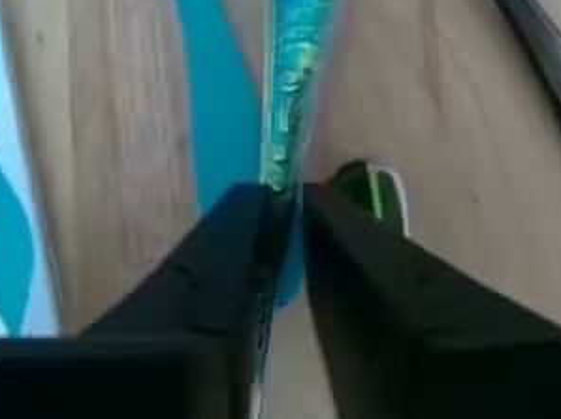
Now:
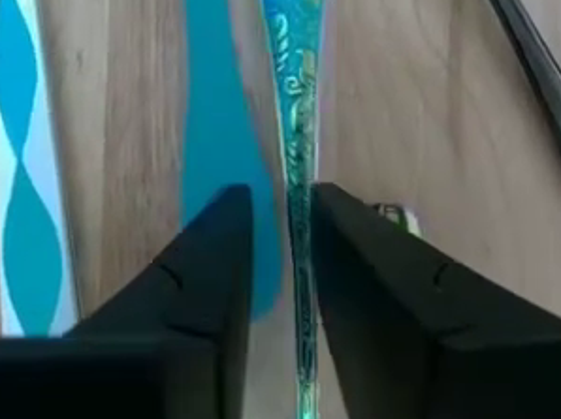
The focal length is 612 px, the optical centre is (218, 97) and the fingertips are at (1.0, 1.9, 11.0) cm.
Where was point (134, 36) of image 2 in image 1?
[94, 12]
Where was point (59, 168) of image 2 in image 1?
[25, 149]
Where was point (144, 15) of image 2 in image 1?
out of view
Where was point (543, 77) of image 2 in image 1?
[522, 19]
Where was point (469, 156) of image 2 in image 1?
[450, 105]
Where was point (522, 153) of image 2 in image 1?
[506, 97]
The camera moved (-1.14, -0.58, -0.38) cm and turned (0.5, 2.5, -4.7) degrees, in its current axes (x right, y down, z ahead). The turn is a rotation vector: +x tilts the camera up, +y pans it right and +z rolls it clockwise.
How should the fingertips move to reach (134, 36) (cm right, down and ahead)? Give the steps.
Same point in image 1: (94, 12)
Lens distortion: small
Without the rotation = (94, 12) rotated by (-0.5, -2.5, 4.7) degrees = (73, 6)
Shift in x = 73 - 134 = -61 px
Pixels from centre = 73 - 218 = -145 px
Depth = (focal length * move right - pixels from centre * move ahead) / shift = (612 * (-1.14) - (-145) * (-0.38)) / (-61) = (-697.68 - 55.1) / (-61) = -752.78 / (-61) = 12.3 cm
Right of the camera = (x - centre x) * depth / focal length = (134 - 218) * 12.3 / 612 = -1.7 cm
Down from the camera = (y - centre y) * depth / focal length = (36 - 97) * 12.3 / 612 = -1.2 cm
Offset = (right, down, depth) - fingertips = (-1.7, -1.2, 12.3) - (1.0, 1.9, 11.0) = (-2.7, -3.1, 1.3) cm
Between the fingers? no
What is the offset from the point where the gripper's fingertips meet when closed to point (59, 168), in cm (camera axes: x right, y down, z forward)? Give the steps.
Same point in image 1: (25, 149)
Lens distortion: small
Without the rotation = (25, 149) rotated by (-0.5, -2.5, 4.7) degrees = (-9, 138)
Shift in x = -9 - 59 = -68 px
Pixels from centre = -9 - 218 = -227 px
Depth = (focal length * move right - pixels from centre * move ahead) / shift = (612 * (-1.14) - (-227) * (-0.38)) / (-68) = (-697.68 - 86.26) / (-68) = -783.94 / (-68) = 11.5 cm
Right of the camera = (x - centre x) * depth / focal length = (59 - 218) * 11.5 / 612 = -3.0 cm
Down from the camera = (y - centre y) * depth / focal length = (168 - 97) * 11.5 / 612 = 1.3 cm
Offset = (right, down, depth) - fingertips = (-3.0, 1.3, 11.5) - (1.0, 1.9, 11.0) = (-4.0, -0.6, 0.5) cm
Between the fingers? maybe
